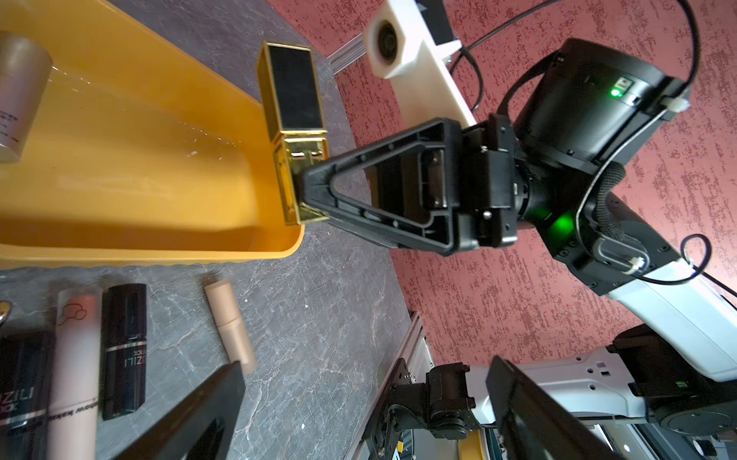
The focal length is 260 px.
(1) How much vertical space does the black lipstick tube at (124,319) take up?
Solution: About 2.0 cm.
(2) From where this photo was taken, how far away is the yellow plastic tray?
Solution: About 21.7 cm.
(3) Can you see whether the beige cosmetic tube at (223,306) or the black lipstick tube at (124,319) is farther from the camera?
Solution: The beige cosmetic tube.
